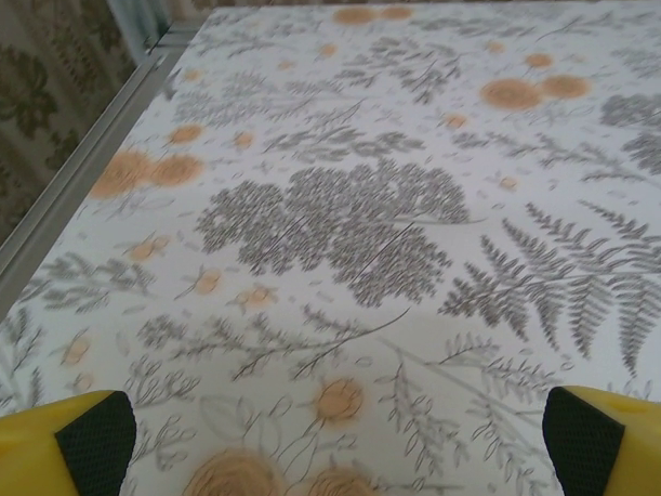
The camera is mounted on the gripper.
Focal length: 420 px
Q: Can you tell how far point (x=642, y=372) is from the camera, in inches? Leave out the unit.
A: 6.9
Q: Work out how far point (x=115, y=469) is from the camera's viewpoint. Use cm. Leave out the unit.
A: 8.7
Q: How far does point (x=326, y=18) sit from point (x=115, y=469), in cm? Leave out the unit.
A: 41.6
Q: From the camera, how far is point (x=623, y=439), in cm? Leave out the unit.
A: 6.9
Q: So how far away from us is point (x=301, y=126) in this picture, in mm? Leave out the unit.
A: 302
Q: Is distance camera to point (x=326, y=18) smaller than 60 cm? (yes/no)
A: yes
